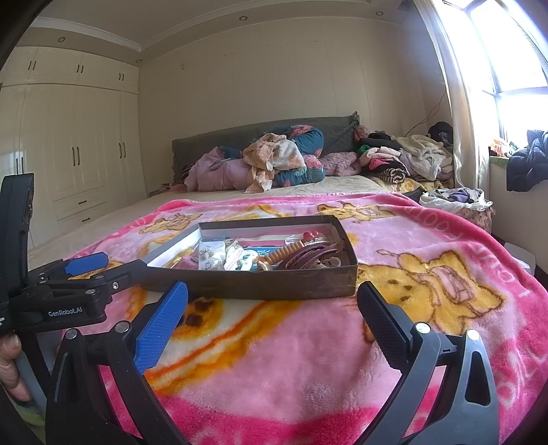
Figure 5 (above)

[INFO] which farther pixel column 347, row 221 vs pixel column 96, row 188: Pixel column 96, row 188
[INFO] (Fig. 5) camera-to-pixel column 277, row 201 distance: 0.78 metres
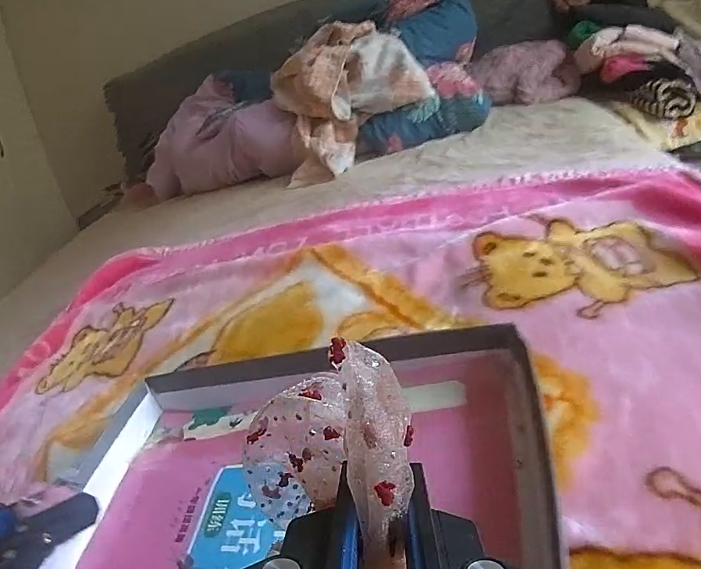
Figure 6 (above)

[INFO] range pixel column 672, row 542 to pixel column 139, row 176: 2.50 metres
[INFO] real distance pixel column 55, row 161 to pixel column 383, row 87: 2.42 metres
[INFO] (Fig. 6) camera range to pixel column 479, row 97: 1.11 metres
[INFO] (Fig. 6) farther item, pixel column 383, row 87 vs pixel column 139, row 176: Pixel column 139, row 176
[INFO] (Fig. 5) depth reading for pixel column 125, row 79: 1.93 metres
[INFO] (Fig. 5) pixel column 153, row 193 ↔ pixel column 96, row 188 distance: 0.87 metres
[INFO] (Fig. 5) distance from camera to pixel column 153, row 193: 2.56 metres
